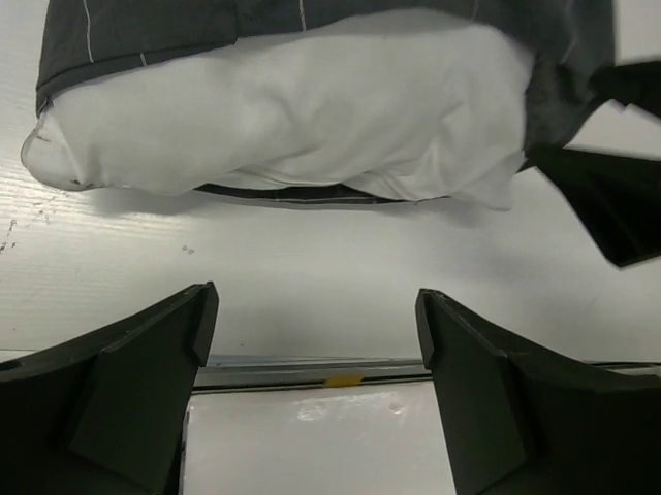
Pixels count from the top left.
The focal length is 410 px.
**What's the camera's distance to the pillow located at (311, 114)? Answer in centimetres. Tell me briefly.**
From the viewpoint of this photo, the pillow located at (311, 114) is 22.1 cm away.

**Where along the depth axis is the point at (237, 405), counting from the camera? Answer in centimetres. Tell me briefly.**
In camera coordinates, the point at (237, 405) has a depth of 33.3 cm.

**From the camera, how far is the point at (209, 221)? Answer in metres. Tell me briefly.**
The point at (209, 221) appears at a camera distance of 0.326 m.

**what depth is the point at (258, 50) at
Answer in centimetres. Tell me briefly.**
From the viewpoint of this photo, the point at (258, 50) is 19.4 cm away.

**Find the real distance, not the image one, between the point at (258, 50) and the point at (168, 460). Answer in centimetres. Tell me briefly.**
From the point at (258, 50) to the point at (168, 460) it is 17.6 cm.

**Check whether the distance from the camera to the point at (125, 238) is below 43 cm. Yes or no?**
Yes

